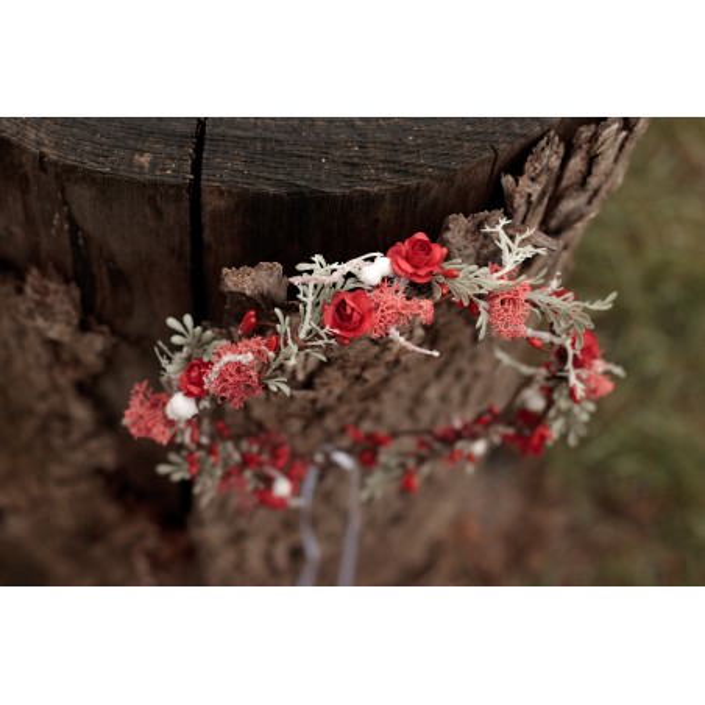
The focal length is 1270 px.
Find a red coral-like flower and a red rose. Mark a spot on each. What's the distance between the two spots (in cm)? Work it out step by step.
Red coral-like flower: pixel (237, 371), depth: about 53.0 cm
Red rose: pixel (417, 258), depth: about 51.9 cm
Difference across the image: about 8.8 cm
Depth difference = 53.0 - 51.9 = 1.1 cm
Straight-line distance = sqrt(difference across the image^2 + depth difference^2) = sqrt(8.8^2 + 1.1^2) = 8.9 cm
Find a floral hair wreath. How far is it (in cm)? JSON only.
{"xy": [376, 317], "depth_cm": 52.0}
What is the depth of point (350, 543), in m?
0.762
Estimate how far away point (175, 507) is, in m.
0.741
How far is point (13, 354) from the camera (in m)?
0.656
